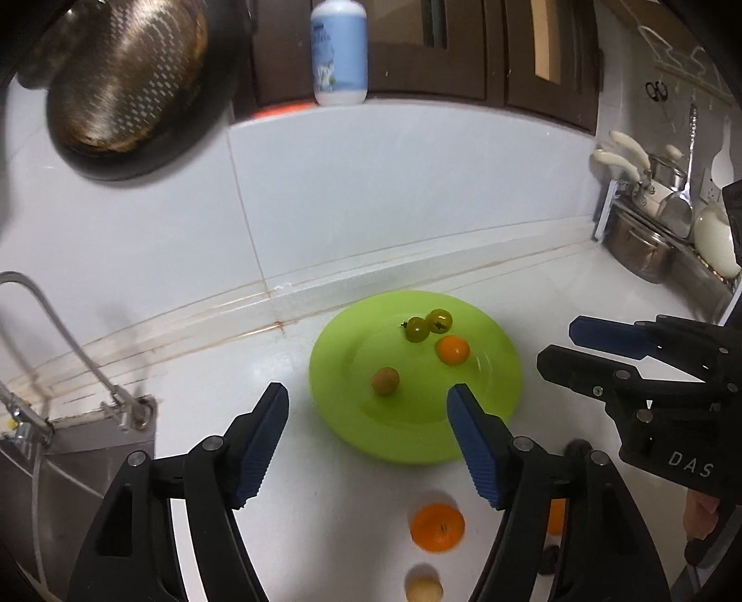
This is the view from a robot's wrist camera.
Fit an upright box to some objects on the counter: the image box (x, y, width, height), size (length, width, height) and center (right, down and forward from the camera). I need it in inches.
yellow round fruit: [371, 367, 29, 29]; [1.0, 0.7, 1.1]; [0.5, 3.2, 10.3] in
yellow round fruit: [435, 335, 36, 31]; [1.2, 0.9, 1.2]; [3.3, 2.2, 11.2] in

